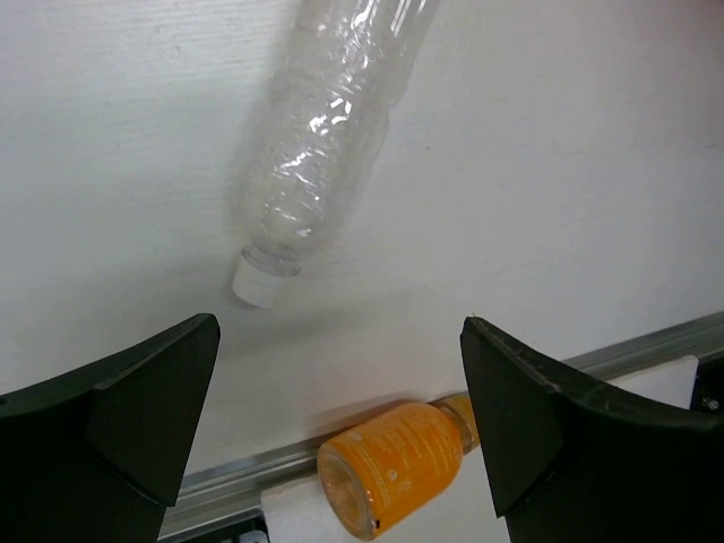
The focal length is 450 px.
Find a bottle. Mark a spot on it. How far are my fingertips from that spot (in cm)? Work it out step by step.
Where the fingertips would meet: at (337, 325), depth: about 14.9 cm
Bottle: at (382, 468), depth: about 26.0 cm
Forward = object depth - fingertip depth = 26.0 - 14.9 = 11.1 cm
Right of the fingertips: about 2.3 cm
Down from the fingertips: about 9.7 cm
Total distance = sqrt(forward^2 + right^2 + down^2) = sqrt(11.1^2 + 2.3^2 + 9.7^2) = 14.9 cm
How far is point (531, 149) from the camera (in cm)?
29.7
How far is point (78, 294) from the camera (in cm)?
23.9
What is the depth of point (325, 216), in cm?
24.3
